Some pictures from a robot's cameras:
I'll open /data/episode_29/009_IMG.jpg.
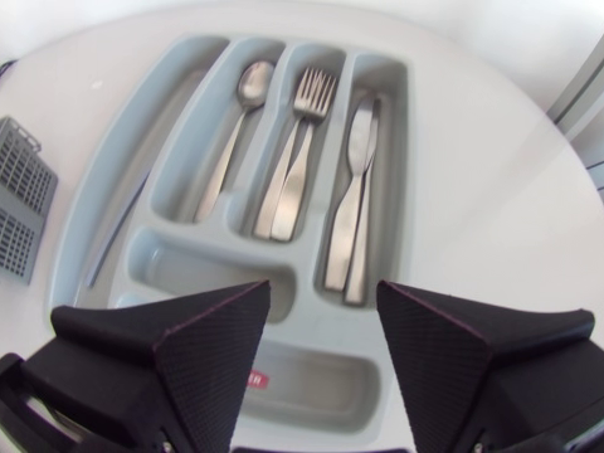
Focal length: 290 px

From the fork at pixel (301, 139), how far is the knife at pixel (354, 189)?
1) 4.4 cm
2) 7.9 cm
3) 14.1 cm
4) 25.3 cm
2
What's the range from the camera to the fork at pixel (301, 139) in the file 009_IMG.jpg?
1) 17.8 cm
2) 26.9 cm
2
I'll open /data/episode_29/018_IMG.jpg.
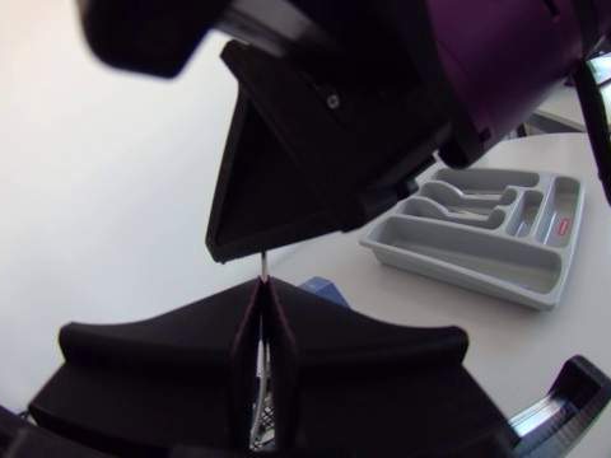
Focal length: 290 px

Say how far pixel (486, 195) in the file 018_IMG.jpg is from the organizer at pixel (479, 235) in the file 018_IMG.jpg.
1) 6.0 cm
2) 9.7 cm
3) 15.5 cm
3
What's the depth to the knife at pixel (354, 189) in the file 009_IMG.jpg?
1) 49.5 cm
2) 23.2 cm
2
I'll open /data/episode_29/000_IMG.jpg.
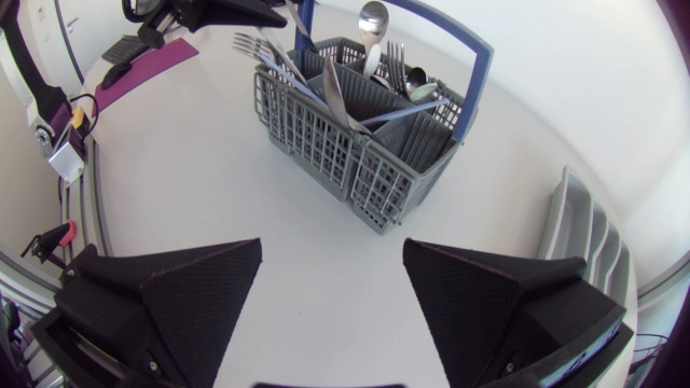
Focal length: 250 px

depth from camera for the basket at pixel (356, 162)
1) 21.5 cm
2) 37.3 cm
1
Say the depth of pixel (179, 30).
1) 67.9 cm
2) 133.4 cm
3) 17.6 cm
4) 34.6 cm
1
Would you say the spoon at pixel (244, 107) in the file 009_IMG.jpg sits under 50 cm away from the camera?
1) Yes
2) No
1
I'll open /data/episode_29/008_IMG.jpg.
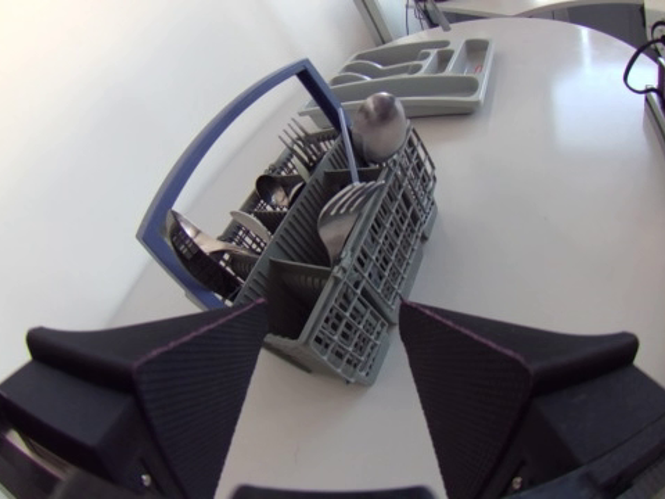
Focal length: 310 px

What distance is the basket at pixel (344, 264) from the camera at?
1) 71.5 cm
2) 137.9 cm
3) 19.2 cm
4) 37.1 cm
3
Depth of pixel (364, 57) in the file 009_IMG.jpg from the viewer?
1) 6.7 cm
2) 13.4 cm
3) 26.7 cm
3
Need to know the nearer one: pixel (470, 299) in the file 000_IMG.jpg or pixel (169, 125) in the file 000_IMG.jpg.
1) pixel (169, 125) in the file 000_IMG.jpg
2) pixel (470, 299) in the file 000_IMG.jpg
2
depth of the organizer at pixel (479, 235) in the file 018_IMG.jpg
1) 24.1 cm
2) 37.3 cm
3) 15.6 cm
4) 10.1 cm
2
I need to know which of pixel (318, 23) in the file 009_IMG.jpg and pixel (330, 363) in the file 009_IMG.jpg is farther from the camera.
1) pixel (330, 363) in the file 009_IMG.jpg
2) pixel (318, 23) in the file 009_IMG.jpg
2
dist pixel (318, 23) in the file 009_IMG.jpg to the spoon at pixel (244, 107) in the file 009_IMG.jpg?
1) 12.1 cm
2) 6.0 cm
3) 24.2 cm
3
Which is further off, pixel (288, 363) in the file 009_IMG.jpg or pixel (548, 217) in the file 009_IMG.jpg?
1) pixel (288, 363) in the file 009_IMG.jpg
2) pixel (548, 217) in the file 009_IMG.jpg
2
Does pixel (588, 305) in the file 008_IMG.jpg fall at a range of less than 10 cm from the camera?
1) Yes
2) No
2
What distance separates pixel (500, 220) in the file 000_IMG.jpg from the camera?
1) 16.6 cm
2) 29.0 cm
2
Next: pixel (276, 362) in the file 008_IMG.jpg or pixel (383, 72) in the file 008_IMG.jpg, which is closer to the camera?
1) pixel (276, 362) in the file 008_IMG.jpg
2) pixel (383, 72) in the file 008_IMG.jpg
1
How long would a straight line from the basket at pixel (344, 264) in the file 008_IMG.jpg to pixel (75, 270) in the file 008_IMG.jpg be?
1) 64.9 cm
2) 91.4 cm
1
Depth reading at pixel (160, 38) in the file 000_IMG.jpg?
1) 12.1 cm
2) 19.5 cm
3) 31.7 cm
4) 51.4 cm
1
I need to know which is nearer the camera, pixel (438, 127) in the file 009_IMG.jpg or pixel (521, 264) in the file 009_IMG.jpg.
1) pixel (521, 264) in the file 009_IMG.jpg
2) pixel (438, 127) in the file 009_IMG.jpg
1
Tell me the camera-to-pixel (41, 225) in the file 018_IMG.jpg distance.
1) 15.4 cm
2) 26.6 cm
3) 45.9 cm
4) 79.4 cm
3
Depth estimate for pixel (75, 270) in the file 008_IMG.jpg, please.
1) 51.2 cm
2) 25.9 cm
1
